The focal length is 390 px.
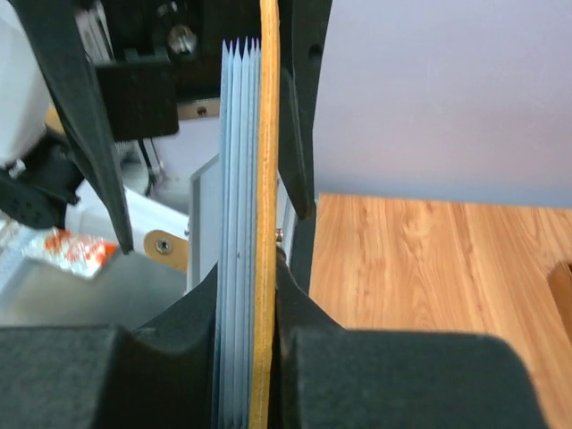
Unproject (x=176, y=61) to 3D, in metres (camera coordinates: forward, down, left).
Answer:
(0.190, -0.077, 0.055)

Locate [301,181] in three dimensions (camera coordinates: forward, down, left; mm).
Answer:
(193, -16, -8)

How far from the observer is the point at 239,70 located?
0.085m

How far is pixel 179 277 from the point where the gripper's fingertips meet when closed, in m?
0.500

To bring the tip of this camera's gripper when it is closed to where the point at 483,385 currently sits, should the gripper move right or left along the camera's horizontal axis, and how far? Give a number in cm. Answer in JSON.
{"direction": "right", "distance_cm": 2.8}

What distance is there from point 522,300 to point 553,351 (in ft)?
0.258

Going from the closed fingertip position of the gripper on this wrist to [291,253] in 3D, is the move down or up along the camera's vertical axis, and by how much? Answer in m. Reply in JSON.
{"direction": "down", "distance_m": 0.048}

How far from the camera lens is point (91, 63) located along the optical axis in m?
0.153

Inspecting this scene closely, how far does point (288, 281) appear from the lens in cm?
11.1

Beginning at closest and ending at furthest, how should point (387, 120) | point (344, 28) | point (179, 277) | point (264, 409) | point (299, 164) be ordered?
point (264, 409) < point (299, 164) < point (344, 28) < point (179, 277) < point (387, 120)

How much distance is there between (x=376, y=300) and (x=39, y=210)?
0.457 meters

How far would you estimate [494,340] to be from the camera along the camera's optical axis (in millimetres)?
34

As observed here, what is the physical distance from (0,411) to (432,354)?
0.035 m

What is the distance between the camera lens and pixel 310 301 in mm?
96

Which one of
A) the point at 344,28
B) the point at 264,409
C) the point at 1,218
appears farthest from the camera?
the point at 1,218

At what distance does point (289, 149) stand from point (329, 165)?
0.558 m

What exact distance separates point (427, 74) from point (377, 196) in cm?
25.3

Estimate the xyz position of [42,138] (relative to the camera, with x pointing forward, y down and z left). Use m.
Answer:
(0.385, -0.079, 0.253)

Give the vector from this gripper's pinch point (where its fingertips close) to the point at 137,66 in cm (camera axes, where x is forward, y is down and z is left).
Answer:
(2.3, -8.6, 5.6)

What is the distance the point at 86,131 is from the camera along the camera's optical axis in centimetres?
15.5

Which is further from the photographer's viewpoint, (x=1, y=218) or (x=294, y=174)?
(x=1, y=218)

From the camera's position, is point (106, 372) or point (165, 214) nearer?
point (106, 372)

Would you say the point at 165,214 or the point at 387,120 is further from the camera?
the point at 387,120

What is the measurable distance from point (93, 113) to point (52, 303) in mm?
550

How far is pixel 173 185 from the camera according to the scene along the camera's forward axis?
30.52 inches

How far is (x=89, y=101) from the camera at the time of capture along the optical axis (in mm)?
152

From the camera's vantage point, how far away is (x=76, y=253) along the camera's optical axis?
0.645 meters
